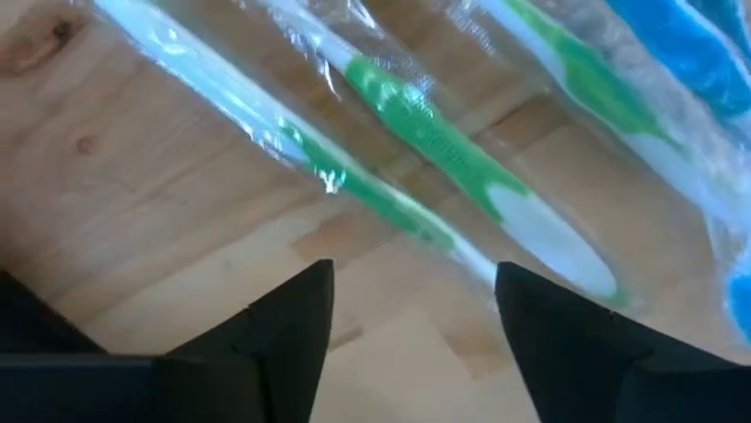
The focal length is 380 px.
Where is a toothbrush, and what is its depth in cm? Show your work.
Position in the image: (501, 194)
Endpoints: (430, 158), (456, 128)
Apparent size = sqrt((456 - 430)^2 + (158 - 128)^2) = 40 px
Actual size: about 1.1 cm
Distance = focal length * actual size / apparent size = 380 * 1.1 / 40 = 10.5 cm
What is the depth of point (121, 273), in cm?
12.3
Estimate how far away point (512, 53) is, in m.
0.101
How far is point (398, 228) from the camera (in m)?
0.122
